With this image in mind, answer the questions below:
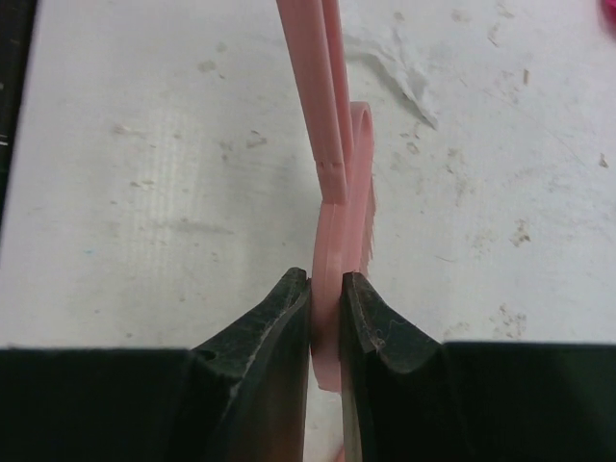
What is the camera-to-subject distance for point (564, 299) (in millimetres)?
307

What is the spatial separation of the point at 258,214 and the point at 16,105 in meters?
0.166

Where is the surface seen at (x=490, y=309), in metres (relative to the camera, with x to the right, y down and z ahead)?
(0.135, 0.058, 0.300)

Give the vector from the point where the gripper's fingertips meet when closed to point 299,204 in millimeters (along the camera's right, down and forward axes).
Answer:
(-11, -36, 140)

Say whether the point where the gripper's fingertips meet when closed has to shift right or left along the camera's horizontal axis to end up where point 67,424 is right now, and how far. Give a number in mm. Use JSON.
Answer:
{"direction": "left", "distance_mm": 23}

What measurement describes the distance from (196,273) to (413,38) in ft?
0.758

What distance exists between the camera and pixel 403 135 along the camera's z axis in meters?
0.301

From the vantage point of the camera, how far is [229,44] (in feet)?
0.955

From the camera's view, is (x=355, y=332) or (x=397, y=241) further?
(x=397, y=241)

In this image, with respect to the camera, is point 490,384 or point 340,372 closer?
point 490,384

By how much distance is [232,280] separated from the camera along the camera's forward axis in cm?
28.1

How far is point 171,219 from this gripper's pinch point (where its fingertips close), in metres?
0.163

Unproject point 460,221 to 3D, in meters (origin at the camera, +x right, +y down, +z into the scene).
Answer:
(0.113, -0.007, 0.302)

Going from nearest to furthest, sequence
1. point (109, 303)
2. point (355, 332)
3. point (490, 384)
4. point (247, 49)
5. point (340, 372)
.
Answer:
point (490, 384) → point (355, 332) → point (340, 372) → point (109, 303) → point (247, 49)

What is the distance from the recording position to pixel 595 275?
12.26 inches

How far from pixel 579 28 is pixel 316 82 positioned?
34.3 cm

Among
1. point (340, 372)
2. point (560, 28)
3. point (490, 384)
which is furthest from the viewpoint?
point (560, 28)

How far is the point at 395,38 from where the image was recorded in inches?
12.00

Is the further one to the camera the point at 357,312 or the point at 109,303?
the point at 109,303

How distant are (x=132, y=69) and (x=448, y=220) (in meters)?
0.241

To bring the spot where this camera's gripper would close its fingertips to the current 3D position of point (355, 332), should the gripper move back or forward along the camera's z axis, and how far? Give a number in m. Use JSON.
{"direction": "back", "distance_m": 0.060}

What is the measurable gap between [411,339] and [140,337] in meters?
0.232

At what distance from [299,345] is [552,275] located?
10.91 inches

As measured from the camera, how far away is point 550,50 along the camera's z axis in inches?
12.57

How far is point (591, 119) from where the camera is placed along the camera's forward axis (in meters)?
0.320

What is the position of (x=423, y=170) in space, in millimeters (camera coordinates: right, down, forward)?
(84, -44, 301)

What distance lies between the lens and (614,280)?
1.027 feet
